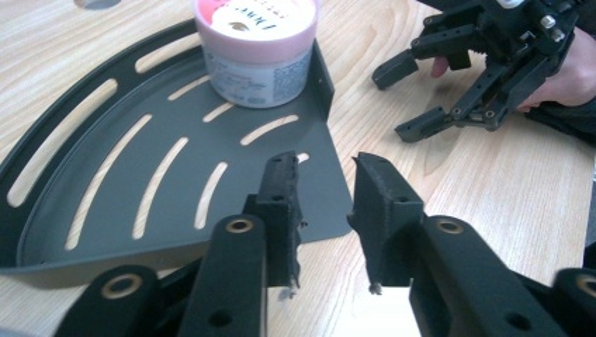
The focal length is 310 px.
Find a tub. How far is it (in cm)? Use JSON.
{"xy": [257, 49], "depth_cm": 21.4}
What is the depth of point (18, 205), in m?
0.191
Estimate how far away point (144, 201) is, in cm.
21.6
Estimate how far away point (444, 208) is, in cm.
23.6
